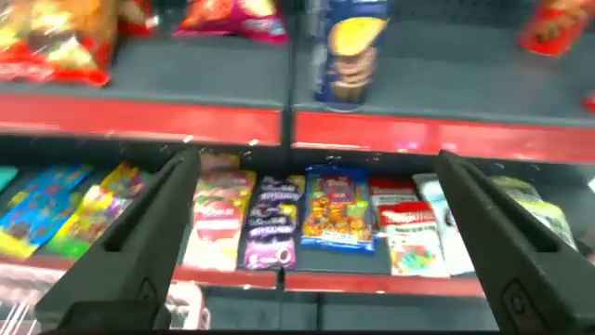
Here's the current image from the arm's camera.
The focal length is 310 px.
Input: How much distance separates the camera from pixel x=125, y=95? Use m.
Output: 0.347 m
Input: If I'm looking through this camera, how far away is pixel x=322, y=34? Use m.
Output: 0.306 m
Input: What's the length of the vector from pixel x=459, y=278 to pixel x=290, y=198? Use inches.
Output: 16.1 in
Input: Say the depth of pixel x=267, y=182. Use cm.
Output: 75.6 cm
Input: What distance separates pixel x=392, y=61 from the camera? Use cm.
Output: 44.0 cm
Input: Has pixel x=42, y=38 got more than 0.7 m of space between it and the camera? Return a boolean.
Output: false
